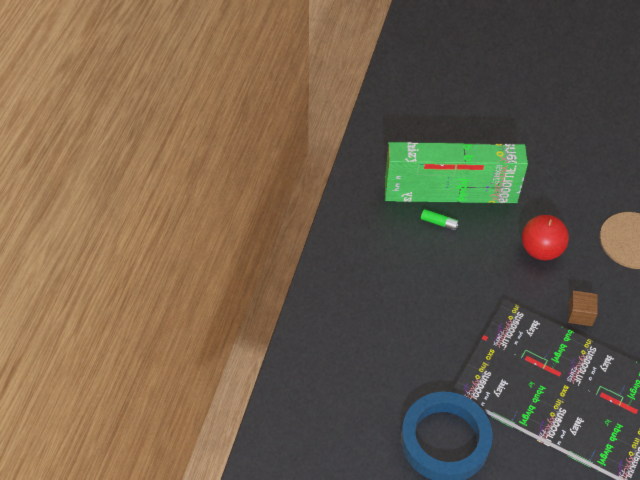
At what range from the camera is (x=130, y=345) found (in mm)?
1484

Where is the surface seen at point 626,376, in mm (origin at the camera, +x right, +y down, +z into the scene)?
(379, 169, 1262)

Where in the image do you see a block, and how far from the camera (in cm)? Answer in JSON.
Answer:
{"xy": [582, 308], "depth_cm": 129.8}

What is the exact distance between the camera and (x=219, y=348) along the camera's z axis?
2.053m

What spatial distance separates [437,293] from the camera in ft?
4.416

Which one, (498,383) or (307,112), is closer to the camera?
(498,383)

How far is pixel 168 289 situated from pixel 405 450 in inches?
21.90

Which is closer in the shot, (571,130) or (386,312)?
(386,312)

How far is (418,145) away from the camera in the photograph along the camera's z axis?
4.536 feet

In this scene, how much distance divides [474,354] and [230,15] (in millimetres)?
676

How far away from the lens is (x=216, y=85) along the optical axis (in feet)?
5.277

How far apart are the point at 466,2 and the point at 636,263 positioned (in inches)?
21.86

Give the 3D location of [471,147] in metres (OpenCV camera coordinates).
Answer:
(0.205, -0.125, 1.382)

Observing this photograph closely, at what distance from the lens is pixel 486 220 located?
1.418 metres

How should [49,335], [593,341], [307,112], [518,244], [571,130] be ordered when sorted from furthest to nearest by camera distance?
[307,112], [571,130], [518,244], [593,341], [49,335]

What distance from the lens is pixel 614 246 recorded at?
4.558ft

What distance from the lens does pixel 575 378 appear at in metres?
1.259

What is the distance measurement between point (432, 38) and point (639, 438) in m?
0.725
